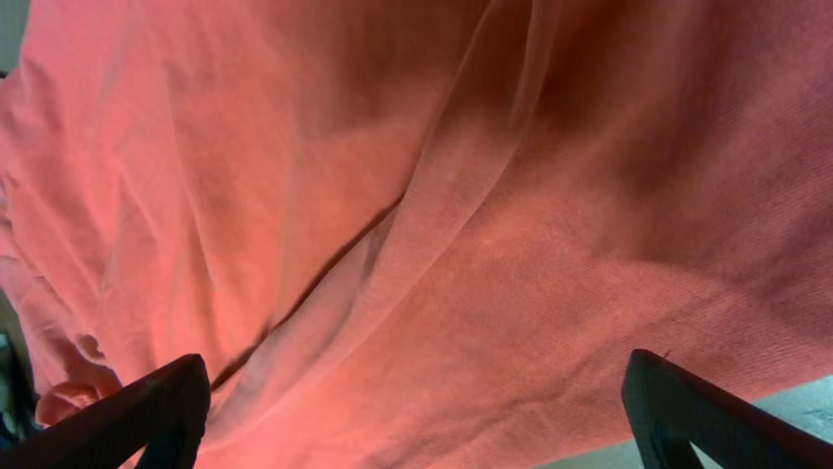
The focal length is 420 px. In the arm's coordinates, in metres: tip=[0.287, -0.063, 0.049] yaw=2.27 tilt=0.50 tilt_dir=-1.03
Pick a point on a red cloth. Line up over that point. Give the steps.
Red cloth: at (414, 201)
Where the gripper would land: (497, 280)
Offset right in the picture ≈ -0.027 m
Offset up in the picture ≈ 0.027 m
Picture right, in the arm's axes = (cos(yaw), sin(yaw)) = (cos(2.27), sin(2.27)) = (-0.644, 0.765)
Picture up, in the arm's axes = (-sin(yaw), cos(yaw)) = (-0.765, -0.644)
Move = offset right · picture right + offset up · picture up = -0.027 · (-0.644, 0.765) + 0.027 · (-0.765, -0.644) = (-0.003, -0.038) m
Goal = tip + move = (0.287, -0.063) + (-0.003, -0.038) = (0.284, -0.101) m
Distance to move = √((-0.003)² + (-0.038)²) = 0.038 m
Lined up before the move (within 0.02 m)? 0.038 ≥ 0.02, so no
